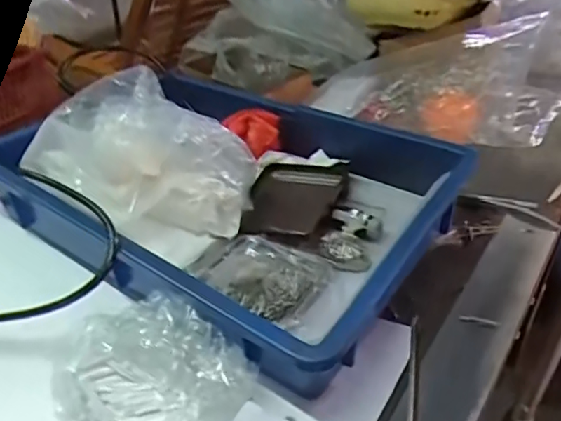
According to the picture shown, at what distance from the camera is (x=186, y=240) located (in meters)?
0.516

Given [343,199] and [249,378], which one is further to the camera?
[343,199]

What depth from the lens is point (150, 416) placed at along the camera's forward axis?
390mm

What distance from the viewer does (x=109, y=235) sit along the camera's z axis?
44.6cm

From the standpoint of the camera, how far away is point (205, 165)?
521 millimetres

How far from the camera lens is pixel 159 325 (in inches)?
15.88

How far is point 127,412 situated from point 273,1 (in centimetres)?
81.7

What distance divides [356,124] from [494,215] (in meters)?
0.183

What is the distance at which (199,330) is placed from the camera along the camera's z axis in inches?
15.81

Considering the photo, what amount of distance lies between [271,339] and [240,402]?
0.184ft

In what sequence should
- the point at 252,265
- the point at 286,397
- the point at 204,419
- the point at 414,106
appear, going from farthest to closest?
the point at 414,106 → the point at 252,265 → the point at 286,397 → the point at 204,419

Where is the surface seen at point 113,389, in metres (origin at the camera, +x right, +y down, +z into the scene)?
(-0.123, 0.132, 0.406)

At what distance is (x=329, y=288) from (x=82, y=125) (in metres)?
0.286

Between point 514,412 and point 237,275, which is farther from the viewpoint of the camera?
point 514,412

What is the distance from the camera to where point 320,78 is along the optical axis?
93.2 cm

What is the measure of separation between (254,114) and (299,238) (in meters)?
0.188

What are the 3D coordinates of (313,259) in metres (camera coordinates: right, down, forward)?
(0.030, 0.046, 0.508)

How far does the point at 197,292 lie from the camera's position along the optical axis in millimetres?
394

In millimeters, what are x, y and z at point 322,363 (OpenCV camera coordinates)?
(27, 98, 352)

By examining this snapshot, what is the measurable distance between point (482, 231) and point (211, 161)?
11.39 inches

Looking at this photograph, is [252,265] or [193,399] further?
[252,265]

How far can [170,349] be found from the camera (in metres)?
0.402

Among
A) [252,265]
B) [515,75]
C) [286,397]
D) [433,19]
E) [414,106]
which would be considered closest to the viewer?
[286,397]
